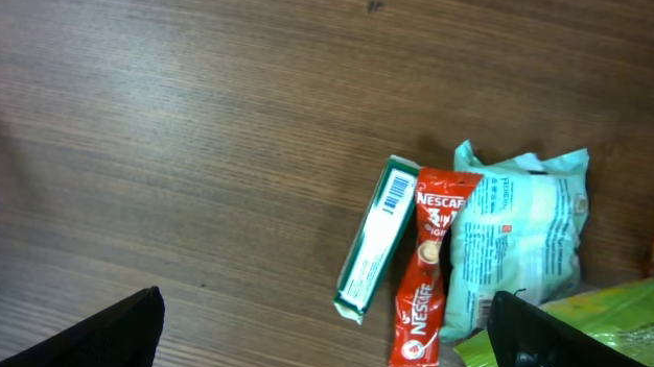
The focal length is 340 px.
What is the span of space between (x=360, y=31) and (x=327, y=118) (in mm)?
63

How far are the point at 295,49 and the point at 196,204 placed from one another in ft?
0.426

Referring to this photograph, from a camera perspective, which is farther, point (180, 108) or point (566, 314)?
point (180, 108)

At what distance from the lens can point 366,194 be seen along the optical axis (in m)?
0.234

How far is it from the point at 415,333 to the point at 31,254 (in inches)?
11.17

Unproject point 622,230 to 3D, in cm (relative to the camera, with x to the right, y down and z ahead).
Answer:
(19.6, 3.2, 22.4)

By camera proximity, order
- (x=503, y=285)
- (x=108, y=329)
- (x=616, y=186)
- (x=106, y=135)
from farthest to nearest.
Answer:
(x=106, y=135)
(x=616, y=186)
(x=503, y=285)
(x=108, y=329)

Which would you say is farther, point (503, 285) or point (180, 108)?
point (180, 108)

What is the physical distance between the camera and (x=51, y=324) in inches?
10.05

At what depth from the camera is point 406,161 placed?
0.654ft

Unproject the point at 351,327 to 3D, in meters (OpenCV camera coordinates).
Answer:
(0.017, 0.102, 0.239)

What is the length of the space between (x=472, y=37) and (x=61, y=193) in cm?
31.4

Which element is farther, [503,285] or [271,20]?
[271,20]

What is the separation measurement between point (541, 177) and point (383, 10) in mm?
145

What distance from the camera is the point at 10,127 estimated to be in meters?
0.250

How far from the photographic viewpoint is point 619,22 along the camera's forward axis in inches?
8.58

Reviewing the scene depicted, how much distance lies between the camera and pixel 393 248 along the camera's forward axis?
198 millimetres

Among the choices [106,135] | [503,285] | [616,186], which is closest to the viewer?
[503,285]

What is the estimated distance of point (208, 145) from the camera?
240 mm

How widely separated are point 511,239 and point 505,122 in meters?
0.080

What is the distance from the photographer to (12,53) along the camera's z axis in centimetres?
24.7

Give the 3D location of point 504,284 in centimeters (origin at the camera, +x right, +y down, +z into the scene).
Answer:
(10.4, 5.9, 19.8)

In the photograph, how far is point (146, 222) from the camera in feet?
0.807
